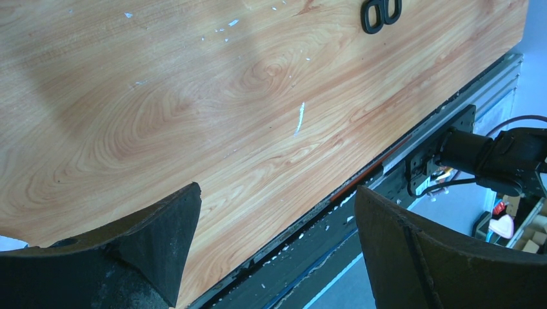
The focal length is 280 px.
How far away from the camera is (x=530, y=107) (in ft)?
2.015

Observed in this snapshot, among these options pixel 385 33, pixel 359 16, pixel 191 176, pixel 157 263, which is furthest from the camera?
pixel 385 33

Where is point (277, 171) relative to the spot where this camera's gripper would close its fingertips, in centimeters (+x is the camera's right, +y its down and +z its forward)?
(0.0, -0.3, 12.8)

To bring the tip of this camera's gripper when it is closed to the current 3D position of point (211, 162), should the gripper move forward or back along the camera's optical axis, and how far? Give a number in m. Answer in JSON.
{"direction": "forward", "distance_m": 0.083}

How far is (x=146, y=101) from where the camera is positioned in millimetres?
188

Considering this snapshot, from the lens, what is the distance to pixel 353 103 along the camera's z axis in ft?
1.022

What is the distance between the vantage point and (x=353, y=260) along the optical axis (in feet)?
1.378

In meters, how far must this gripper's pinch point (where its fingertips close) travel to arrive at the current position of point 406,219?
0.070

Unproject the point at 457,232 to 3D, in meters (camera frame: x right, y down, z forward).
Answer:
(0.057, 0.024, 0.088)

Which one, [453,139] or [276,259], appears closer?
[276,259]

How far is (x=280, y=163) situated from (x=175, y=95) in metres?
0.120

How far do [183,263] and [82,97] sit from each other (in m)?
0.121

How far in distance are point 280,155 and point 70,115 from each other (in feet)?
0.553

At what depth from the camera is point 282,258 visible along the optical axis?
1.071 feet

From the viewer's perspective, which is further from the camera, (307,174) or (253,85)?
(307,174)

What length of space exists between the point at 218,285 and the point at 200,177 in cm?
12.7

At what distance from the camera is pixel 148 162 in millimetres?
202

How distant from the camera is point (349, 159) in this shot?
34.0cm

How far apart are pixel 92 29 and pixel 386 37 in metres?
0.278

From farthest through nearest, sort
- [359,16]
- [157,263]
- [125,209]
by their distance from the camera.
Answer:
1. [359,16]
2. [125,209]
3. [157,263]

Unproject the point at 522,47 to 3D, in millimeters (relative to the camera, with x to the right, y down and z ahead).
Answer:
(496, -223, 561)

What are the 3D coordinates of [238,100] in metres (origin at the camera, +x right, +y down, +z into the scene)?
(-0.032, -0.046, 0.228)

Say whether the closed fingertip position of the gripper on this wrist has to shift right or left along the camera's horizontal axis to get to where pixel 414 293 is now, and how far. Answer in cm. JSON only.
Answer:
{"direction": "right", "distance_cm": 4.3}

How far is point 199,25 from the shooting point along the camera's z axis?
19.2 centimetres

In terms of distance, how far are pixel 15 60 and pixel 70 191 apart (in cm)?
8.0

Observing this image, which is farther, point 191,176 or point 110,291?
point 191,176

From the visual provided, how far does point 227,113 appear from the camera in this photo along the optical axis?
0.226m
